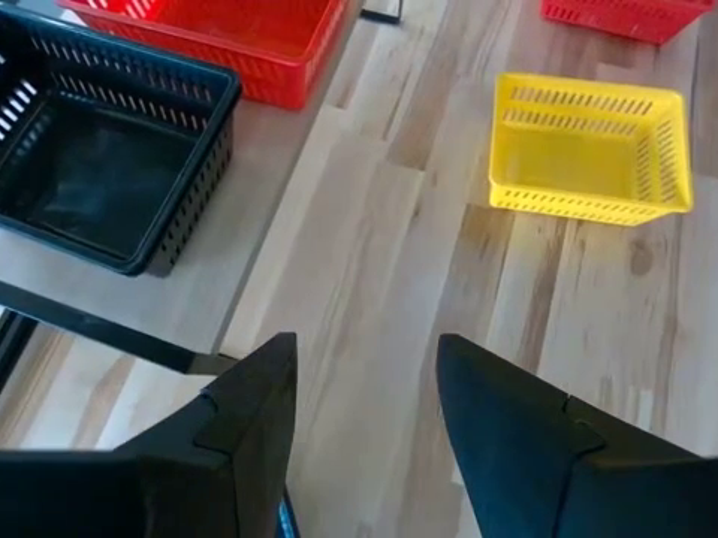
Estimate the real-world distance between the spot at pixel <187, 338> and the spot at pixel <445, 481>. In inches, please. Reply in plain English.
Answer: Straight-line distance, the spot at pixel <187, 338> to the spot at pixel <445, 481>: 8.9 inches.
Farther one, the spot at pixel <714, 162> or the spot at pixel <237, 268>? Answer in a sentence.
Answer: Of the spot at pixel <714, 162> and the spot at pixel <237, 268>, the one farther from the camera is the spot at pixel <714, 162>.
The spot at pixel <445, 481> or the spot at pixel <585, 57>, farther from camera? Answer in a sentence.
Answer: Depth comparison of the spot at pixel <445, 481> and the spot at pixel <585, 57>: the farther is the spot at pixel <585, 57>.
